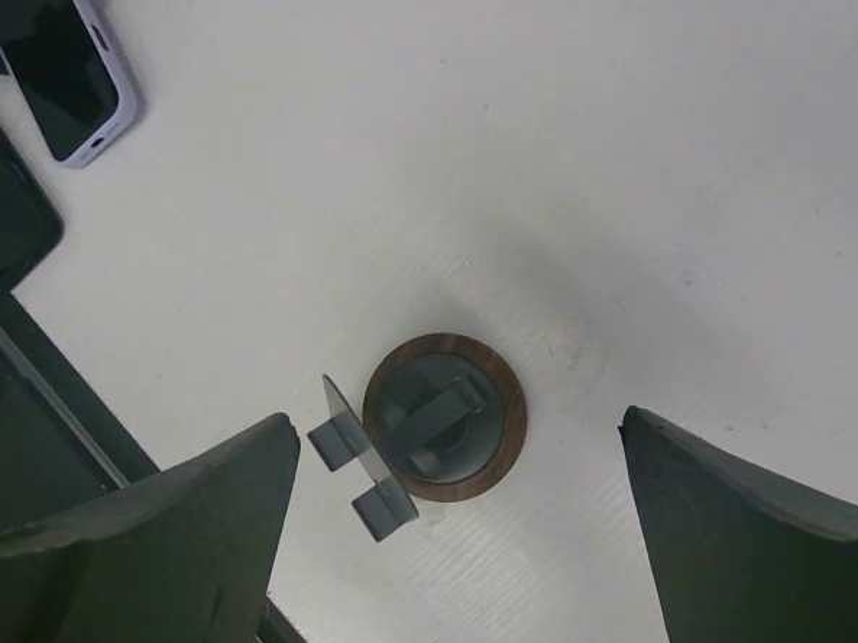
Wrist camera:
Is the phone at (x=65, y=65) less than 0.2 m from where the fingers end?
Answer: no
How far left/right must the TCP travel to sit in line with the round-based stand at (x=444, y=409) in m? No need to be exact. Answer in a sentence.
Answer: To be in line with the round-based stand, the fingertips should slide 0.01 m left.
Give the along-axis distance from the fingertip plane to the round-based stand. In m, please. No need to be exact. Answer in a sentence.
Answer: In the gripper's forward direction, the gap from the tips to the round-based stand measures 0.08 m.
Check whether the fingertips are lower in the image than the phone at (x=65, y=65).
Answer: Yes.
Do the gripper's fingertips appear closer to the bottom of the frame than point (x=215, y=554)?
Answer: No.
